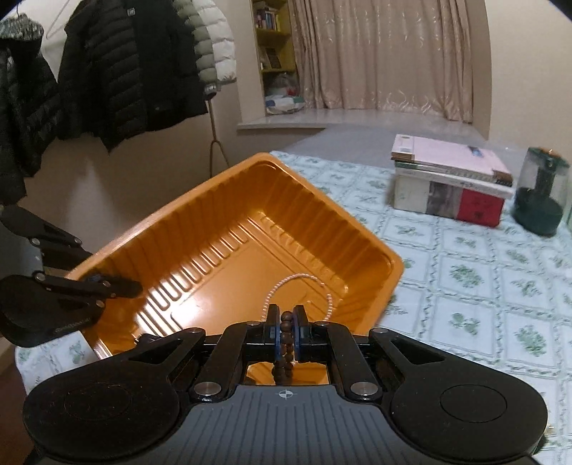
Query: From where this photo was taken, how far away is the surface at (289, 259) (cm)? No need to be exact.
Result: 31
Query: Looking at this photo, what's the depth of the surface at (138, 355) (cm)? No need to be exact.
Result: 7
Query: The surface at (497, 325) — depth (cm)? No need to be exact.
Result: 22
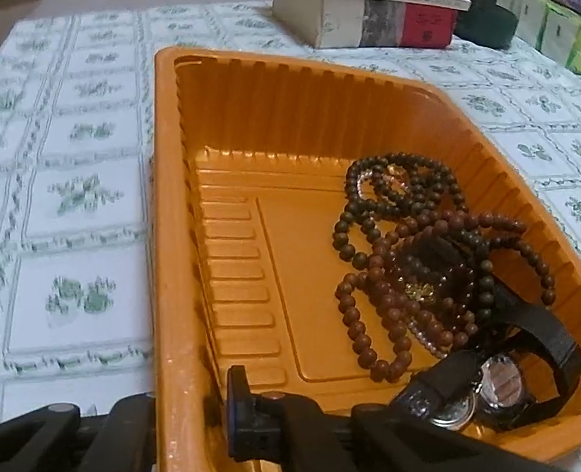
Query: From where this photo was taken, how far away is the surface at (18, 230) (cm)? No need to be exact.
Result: 24
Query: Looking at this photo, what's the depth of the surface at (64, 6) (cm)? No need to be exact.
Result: 60
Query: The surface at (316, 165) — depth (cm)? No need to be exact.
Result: 31
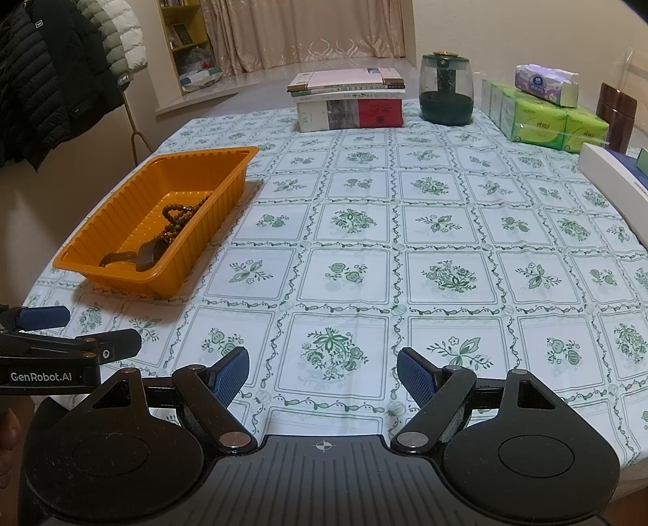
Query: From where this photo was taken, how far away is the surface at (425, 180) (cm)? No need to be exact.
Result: 39
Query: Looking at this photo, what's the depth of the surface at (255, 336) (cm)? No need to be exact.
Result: 25
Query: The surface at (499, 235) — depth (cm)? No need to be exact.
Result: 29
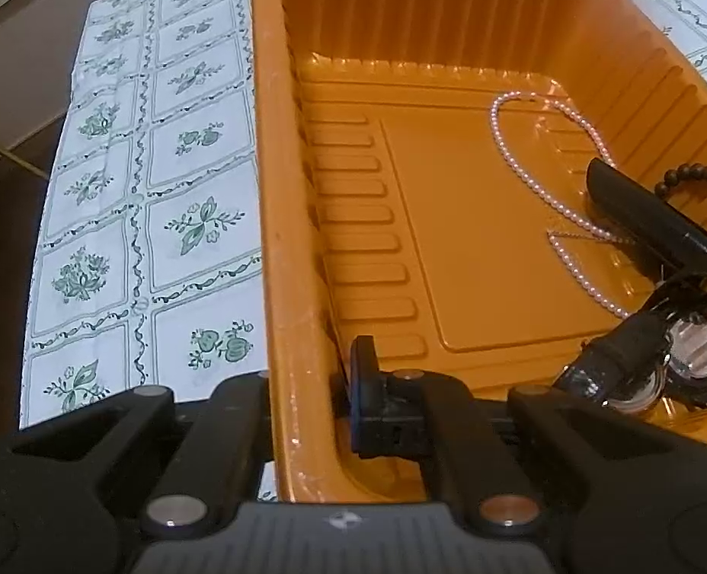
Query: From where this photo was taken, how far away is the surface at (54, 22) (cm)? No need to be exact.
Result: 116
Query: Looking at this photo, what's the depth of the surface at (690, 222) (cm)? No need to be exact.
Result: 20
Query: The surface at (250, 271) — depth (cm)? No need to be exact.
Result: 31
